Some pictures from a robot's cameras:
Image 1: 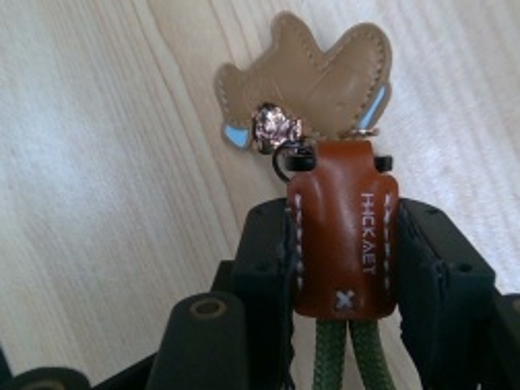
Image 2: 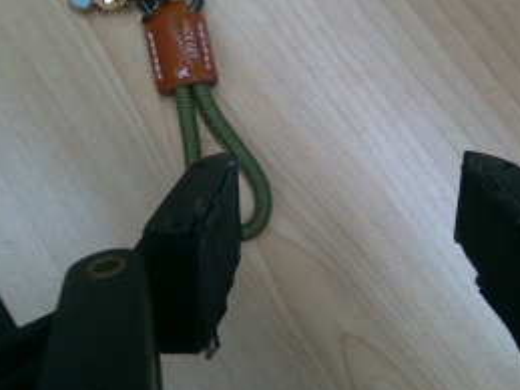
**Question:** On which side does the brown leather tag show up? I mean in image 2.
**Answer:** left

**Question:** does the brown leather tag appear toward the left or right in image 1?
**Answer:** right

